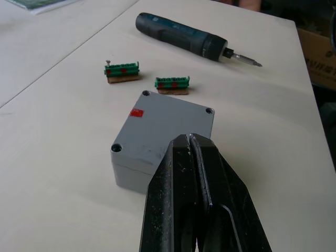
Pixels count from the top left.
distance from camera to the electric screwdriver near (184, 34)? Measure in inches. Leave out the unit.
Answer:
13.5
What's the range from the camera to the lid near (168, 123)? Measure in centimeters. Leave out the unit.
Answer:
17.5
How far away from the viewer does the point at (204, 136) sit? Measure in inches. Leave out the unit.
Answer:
6.6
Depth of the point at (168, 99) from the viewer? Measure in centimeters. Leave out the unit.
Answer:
19.5
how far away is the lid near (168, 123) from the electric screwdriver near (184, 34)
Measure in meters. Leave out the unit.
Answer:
0.229
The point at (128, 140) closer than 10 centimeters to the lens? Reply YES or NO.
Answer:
NO
